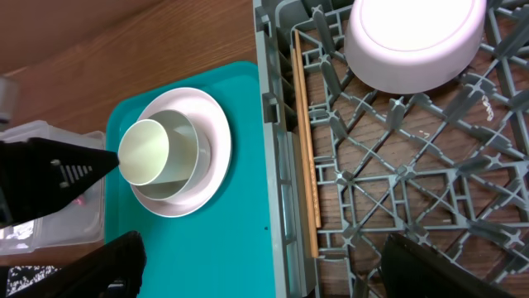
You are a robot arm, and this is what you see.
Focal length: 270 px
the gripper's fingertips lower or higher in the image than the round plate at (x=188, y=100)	lower
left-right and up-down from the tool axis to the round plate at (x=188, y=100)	left: 0.113 m, down: 0.031 m
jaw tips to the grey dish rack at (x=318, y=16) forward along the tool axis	0.214 m
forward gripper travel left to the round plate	0.322 m
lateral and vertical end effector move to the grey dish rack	right: 0.053 m, up: 0.080 m
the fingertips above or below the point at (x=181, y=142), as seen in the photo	below
